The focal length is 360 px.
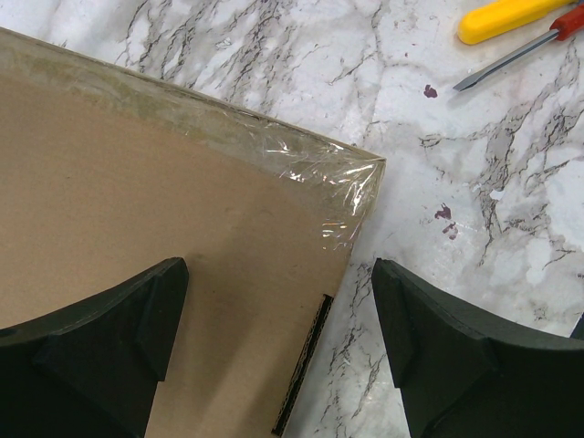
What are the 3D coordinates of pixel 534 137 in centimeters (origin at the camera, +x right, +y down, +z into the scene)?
(14.7, -5.3, 21.8)

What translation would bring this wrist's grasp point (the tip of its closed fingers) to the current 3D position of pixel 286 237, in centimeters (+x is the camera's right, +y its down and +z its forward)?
(0.3, -1.3, 0.5)

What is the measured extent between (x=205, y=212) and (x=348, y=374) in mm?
124

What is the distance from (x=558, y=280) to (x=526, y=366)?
19.0 cm

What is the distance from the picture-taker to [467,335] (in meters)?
0.073

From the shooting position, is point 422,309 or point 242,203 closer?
point 422,309

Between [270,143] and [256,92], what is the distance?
0.085 m

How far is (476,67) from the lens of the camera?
0.228m

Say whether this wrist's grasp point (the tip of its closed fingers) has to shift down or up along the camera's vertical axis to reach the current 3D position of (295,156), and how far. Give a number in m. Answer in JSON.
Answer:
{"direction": "up", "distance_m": 0.050}

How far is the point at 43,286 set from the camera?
6.02 inches

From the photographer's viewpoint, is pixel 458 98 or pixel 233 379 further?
pixel 458 98

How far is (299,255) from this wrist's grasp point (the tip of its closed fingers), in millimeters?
11

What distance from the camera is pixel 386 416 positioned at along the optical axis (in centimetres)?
19.8

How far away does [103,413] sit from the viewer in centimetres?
8.6

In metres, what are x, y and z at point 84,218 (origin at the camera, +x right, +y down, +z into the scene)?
(-0.093, -0.002, 0.156)

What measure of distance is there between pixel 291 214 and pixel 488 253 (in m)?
0.128

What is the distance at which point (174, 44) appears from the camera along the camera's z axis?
24.6cm

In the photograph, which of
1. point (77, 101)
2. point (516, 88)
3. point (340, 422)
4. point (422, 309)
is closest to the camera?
point (422, 309)

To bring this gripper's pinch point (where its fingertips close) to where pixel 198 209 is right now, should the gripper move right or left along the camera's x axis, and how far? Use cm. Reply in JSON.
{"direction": "left", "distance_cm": 3.5}

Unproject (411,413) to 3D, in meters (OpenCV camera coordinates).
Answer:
(0.035, 0.057, 0.107)

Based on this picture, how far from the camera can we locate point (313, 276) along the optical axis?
0.151m

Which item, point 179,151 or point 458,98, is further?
point 458,98

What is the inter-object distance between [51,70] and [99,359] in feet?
0.502

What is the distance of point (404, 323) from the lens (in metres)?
0.110

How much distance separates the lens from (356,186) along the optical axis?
0.533 ft

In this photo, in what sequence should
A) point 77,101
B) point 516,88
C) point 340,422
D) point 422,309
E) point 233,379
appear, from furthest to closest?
1. point 516,88
2. point 340,422
3. point 77,101
4. point 233,379
5. point 422,309

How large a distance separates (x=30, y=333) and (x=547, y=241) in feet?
0.799
